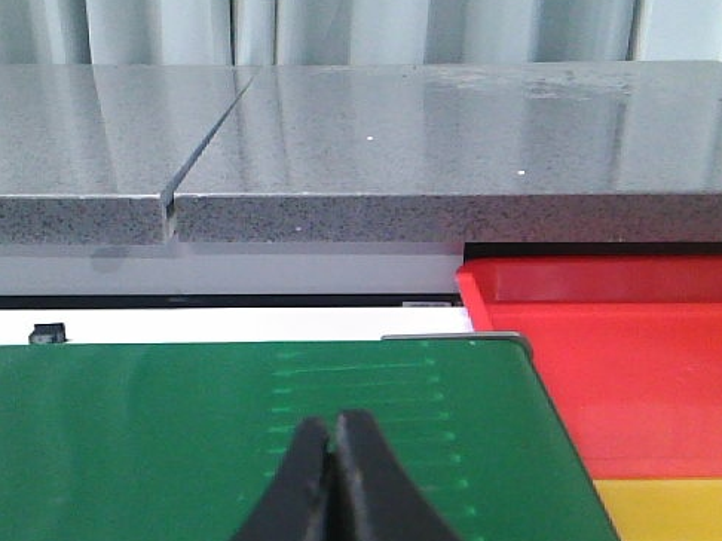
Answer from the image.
Please report the distance between the lens and point [520, 465]. (Unit: m) 0.289 m
Please report the distance between the lens and point [285, 537]. (Unit: m) 0.079 m
Please report the distance between the lens and point [523, 305]. (Unit: m) 0.555 m
Please report the distance between the lens and point [603, 244]. (Unit: m) 0.545 m
Please report the distance between the lens and point [43, 3]. (Unit: m) 0.996 m
Please report the distance between the lens and point [375, 468]. (Unit: m) 0.094 m
How far back from the lens is point [326, 513]? (Unit: m) 0.087 m
